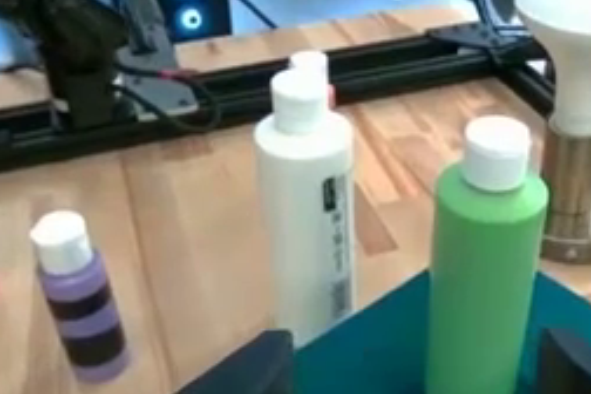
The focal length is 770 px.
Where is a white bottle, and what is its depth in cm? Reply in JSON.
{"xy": [303, 137], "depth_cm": 37.1}
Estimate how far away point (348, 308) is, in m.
0.439
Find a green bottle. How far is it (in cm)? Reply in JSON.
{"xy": [491, 193], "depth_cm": 32.6}
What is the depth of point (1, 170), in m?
0.601
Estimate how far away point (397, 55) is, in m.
0.724
